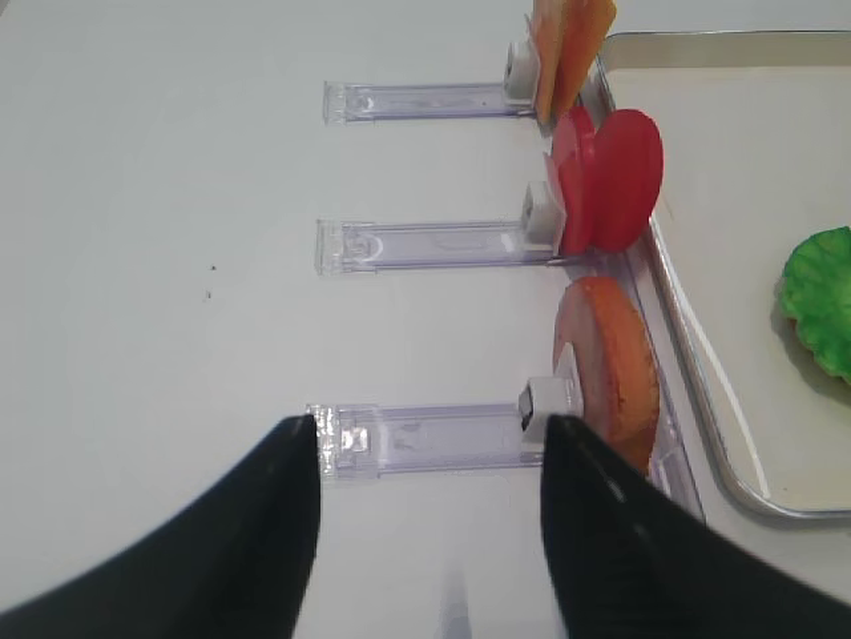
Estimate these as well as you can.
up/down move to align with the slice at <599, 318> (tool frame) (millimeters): down by 34
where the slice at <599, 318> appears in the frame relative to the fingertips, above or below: above
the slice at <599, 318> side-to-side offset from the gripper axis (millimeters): right by 68
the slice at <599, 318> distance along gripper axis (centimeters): 13.3
